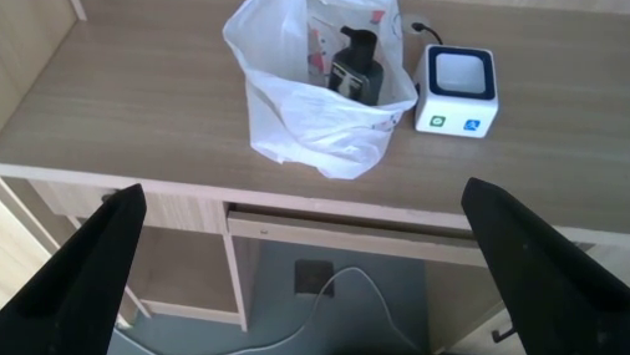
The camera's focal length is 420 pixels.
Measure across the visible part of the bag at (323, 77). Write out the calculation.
Physical span ≈ 20.3 cm
Endpoints: (246, 93), (401, 61)
Span in the image = √((401 - 246)² + (93 - 61)²) = 158 px
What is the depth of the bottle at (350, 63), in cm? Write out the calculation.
Physical span ≈ 6.0 cm
Endpoints: (332, 60), (382, 70)
Span in the image = √((382 - 332)² + (70 - 60)²) = 51 px
Distance = focal length · physical span / span in the image = 420 · 6.0 / 51 = 49.4 cm
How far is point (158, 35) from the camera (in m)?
0.685
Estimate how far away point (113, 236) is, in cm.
10.8
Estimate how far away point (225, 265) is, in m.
1.085
